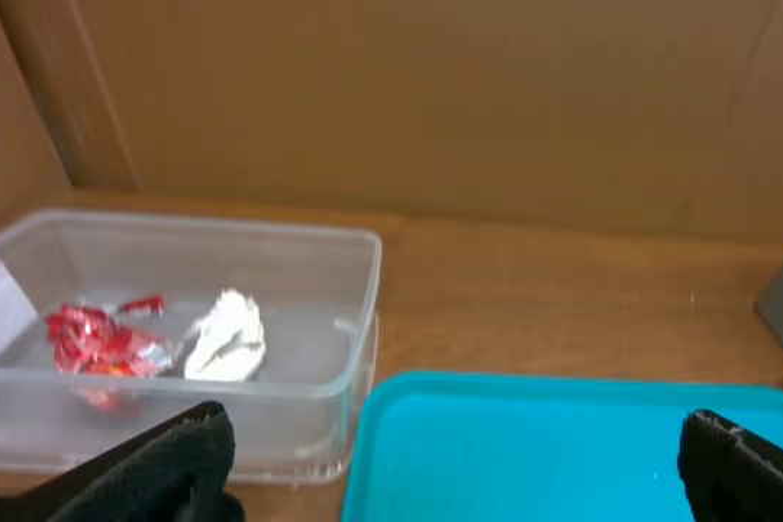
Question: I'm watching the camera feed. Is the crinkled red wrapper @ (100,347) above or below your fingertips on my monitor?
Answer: The crinkled red wrapper @ (100,347) appears above the fingertips in the photo.

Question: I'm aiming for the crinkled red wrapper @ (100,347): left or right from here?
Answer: Going by the photo, left.

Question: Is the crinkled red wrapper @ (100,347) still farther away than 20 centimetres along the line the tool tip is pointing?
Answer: Yes.

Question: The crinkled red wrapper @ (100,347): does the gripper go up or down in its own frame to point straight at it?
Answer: Move the gripper down.

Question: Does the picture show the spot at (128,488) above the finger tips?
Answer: No.

